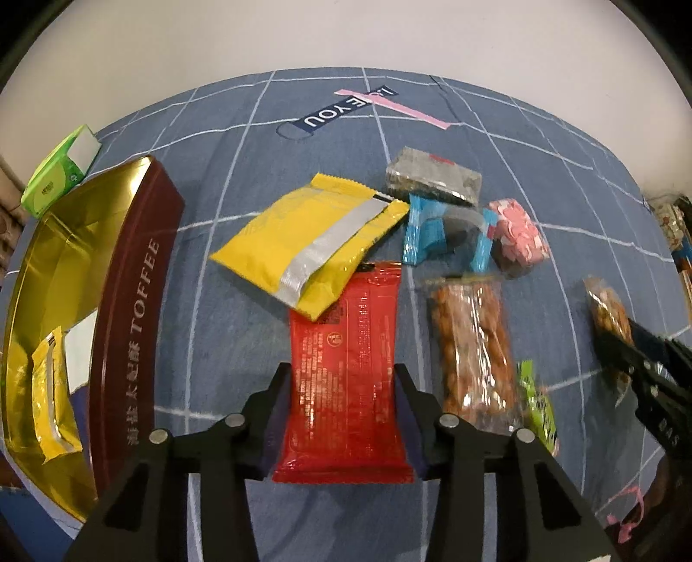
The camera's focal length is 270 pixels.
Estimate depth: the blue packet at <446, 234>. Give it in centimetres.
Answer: 13.3
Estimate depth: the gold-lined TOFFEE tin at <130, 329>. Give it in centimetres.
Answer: 10.8
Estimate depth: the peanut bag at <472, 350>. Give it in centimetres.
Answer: 11.3
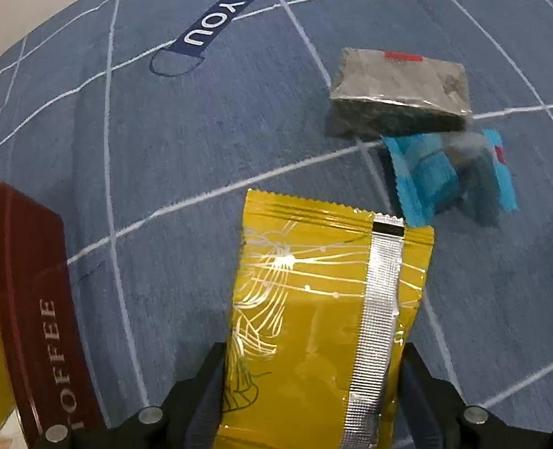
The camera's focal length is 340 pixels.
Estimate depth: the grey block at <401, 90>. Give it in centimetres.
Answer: 12.6
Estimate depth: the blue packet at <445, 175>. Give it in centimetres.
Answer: 11.6
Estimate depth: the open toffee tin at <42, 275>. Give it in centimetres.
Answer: 12.9
